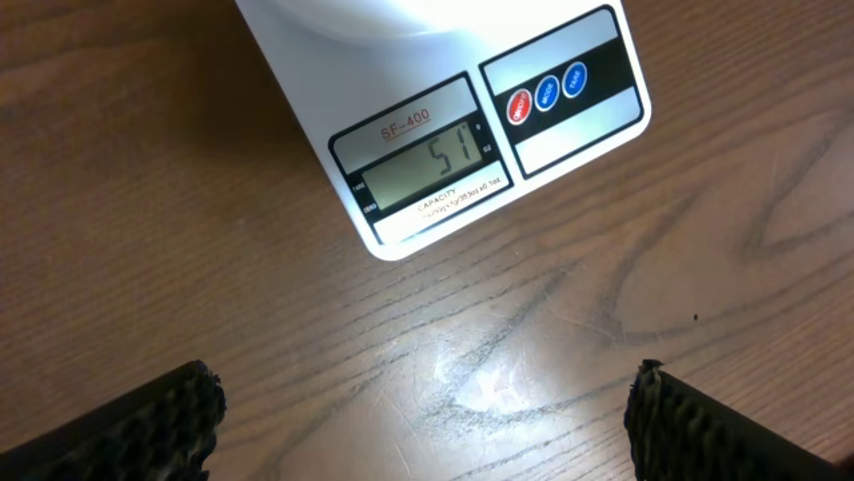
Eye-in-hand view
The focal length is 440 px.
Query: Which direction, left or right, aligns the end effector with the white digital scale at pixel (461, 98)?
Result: right
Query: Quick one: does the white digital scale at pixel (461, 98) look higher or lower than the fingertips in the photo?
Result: higher
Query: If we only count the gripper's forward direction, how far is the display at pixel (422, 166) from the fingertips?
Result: around 115 millimetres
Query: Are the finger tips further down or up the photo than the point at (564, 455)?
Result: up
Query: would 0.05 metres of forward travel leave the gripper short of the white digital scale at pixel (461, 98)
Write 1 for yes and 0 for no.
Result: 1
